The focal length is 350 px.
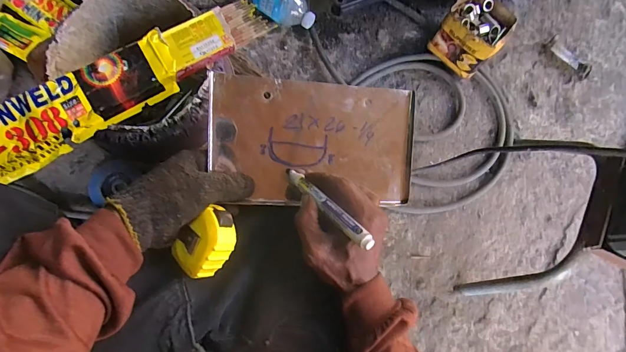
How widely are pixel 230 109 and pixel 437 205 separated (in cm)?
47.1

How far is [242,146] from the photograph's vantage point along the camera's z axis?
15.15 inches

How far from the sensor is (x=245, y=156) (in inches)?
15.22

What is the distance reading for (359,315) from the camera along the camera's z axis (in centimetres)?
33.6

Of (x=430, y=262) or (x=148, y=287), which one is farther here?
(x=430, y=262)

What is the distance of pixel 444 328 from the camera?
64.7 centimetres

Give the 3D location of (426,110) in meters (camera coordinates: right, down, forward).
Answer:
(0.233, -0.134, 0.725)

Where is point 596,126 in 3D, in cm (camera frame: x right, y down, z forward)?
(59.0, -10.2, 73.4)

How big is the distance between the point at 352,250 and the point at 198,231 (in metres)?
0.150

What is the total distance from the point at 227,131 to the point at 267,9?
0.430m

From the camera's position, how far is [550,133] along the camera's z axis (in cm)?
72.5

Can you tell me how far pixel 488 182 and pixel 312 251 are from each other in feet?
1.676

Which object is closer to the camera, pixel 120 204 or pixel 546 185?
pixel 120 204

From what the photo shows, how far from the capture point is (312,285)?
37.2 centimetres

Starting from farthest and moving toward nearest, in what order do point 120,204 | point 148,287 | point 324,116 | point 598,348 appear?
point 598,348 > point 324,116 > point 148,287 > point 120,204

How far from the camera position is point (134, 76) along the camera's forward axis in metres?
0.393

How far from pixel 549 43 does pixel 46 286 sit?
0.920 meters

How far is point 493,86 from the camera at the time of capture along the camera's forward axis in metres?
0.740

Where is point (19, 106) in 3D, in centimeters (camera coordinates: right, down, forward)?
(-31.1, -7.3, 37.4)

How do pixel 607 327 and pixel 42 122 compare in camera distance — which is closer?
pixel 42 122

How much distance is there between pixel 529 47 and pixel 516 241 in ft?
1.377

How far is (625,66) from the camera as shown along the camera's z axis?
0.762 metres

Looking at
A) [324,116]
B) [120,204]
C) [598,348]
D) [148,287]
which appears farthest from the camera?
[598,348]
